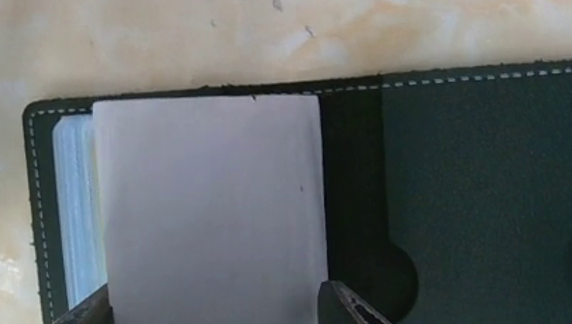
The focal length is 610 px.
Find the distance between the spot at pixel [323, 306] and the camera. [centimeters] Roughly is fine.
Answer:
Looks like 14 centimeters.
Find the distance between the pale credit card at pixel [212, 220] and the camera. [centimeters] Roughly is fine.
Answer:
Looks like 13 centimeters.
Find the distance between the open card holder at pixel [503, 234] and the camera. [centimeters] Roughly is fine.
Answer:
Looks like 15 centimeters.
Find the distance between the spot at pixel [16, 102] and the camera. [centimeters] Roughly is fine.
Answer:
Looks like 17 centimeters.
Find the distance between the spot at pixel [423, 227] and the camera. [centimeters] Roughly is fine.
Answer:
Looks like 15 centimeters.
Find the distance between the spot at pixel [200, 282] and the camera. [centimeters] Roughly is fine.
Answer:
Looks like 13 centimeters.
